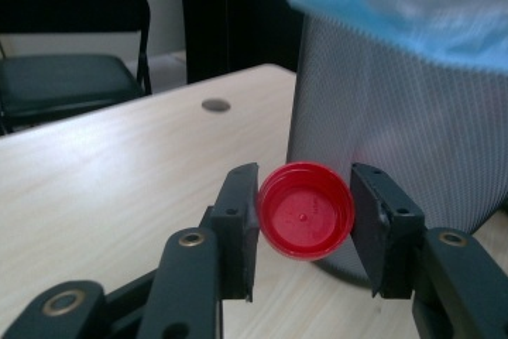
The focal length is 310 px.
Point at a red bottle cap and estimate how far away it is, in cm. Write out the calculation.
Pixel: (304, 209)
Edge pixels: (306, 161), (306, 259)
Size in pixels = 259 - 161 = 98 px
Real size: about 3.0 cm
Distance = focal length * real size / size in pixels = 310 * 3.0 / 98 = 9.5 cm
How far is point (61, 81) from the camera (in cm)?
94.1
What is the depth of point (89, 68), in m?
1.044
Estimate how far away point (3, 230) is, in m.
0.272
